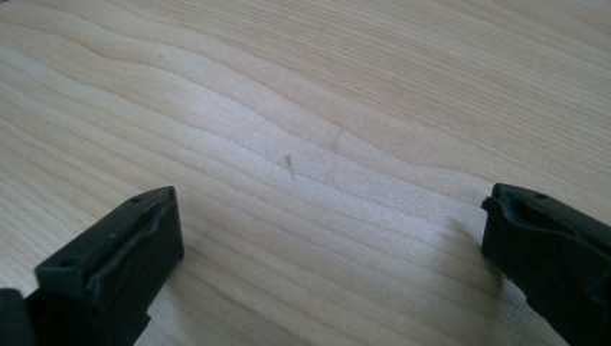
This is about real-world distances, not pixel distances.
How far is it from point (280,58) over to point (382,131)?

~54 mm

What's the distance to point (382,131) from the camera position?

Somewhere near 116 mm.

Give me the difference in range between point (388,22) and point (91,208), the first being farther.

Something like 43 mm.

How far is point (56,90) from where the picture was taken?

124 mm or so.

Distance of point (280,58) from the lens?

About 133 mm.

